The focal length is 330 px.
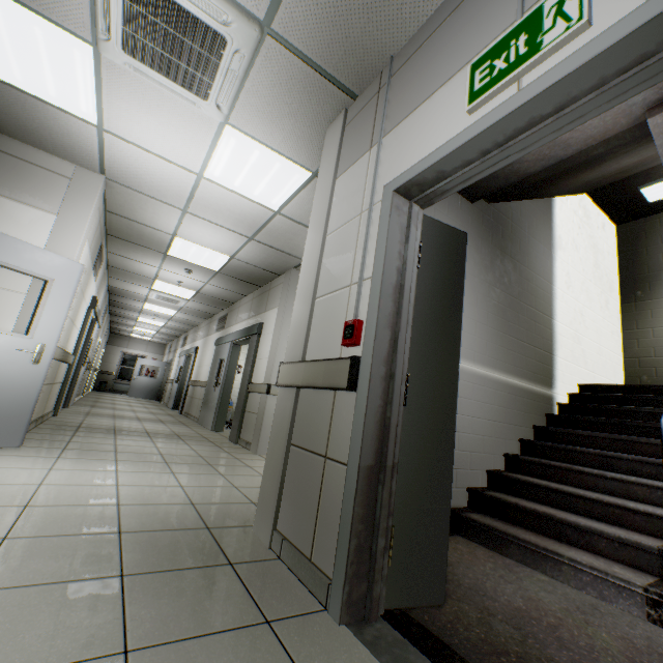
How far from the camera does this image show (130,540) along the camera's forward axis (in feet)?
6.02

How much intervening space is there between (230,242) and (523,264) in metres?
4.37

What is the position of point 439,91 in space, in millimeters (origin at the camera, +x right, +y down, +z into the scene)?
(580, -1285, 1776)

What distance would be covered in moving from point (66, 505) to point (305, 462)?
164 centimetres

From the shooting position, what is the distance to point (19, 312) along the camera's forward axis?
3646 millimetres

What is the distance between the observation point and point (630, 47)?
104cm

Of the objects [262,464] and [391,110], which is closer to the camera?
[391,110]

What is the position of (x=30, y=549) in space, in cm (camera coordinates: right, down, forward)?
(-144, 104, 159)

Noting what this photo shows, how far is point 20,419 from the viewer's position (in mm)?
3361

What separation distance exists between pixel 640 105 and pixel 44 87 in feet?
16.2

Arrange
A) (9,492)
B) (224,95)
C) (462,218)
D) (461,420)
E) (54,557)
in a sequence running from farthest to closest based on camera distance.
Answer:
(462,218), (461,420), (224,95), (9,492), (54,557)

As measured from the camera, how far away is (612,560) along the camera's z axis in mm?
2197

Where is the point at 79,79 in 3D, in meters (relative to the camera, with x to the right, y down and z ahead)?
(-2.18, -2.18, 2.87)

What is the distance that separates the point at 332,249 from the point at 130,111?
8.33 feet

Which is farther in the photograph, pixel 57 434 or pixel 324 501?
pixel 57 434

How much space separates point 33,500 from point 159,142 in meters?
3.36

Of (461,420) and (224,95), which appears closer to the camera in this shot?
(224,95)

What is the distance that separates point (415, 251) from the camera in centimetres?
191

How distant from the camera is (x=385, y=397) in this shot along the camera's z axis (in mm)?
1663

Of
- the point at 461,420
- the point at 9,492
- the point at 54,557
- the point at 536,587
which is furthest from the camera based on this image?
the point at 461,420

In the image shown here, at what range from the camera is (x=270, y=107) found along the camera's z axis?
285cm

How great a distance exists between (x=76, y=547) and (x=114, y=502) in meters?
0.73

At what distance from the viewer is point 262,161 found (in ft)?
11.5
